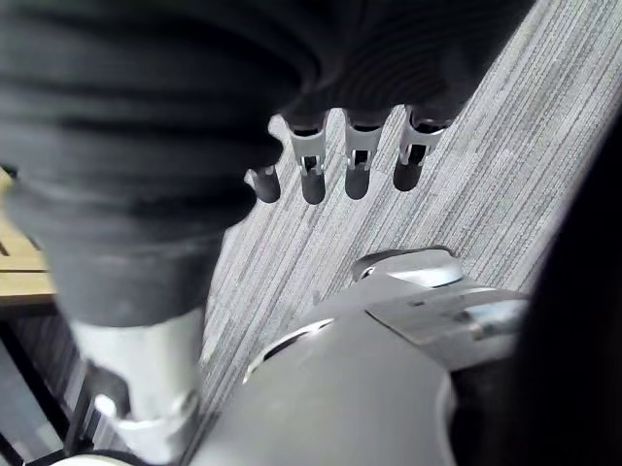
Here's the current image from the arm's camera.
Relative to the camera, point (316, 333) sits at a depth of 13 centimetres.
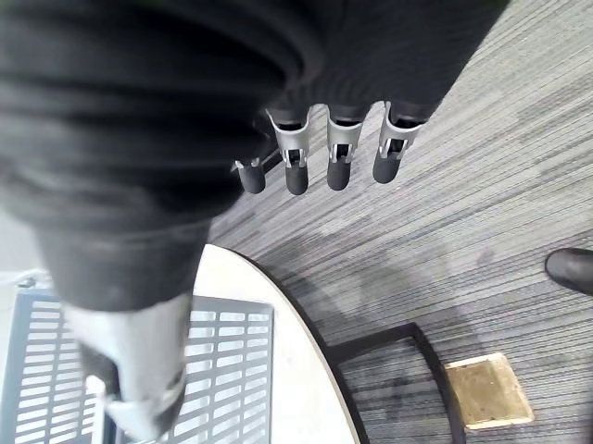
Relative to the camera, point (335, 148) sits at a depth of 16 centimetres.
